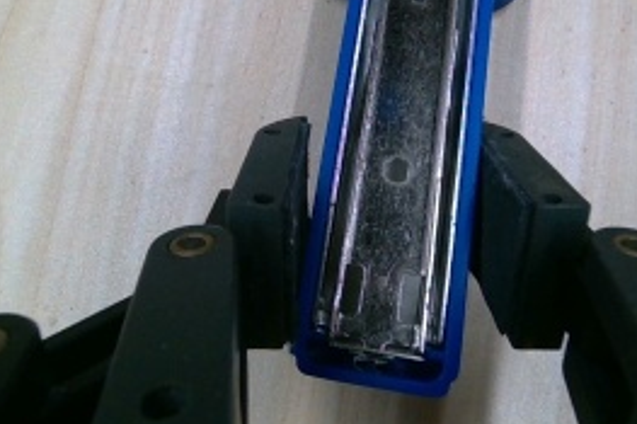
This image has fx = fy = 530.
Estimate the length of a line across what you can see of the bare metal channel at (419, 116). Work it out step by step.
True size ≈ 1.9 cm
Endpoints: (347, 107), (462, 122)
Size in pixels = sqrt((462 - 347)^2 + (122 - 107)^2) = 116 px
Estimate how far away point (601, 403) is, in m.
0.064
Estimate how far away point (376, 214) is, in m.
0.082
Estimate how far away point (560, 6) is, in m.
0.128
